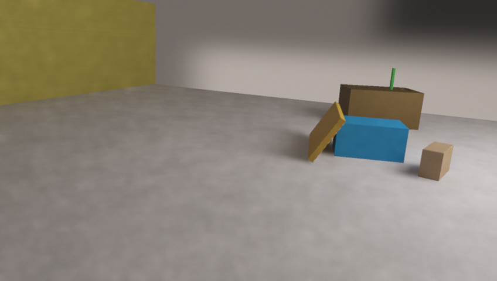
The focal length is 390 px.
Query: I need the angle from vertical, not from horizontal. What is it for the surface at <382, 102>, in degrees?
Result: 0
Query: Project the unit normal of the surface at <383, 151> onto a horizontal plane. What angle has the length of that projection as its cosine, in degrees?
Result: 0
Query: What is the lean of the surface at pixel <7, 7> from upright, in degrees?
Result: 0
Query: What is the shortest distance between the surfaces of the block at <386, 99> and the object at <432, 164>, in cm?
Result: 26.1
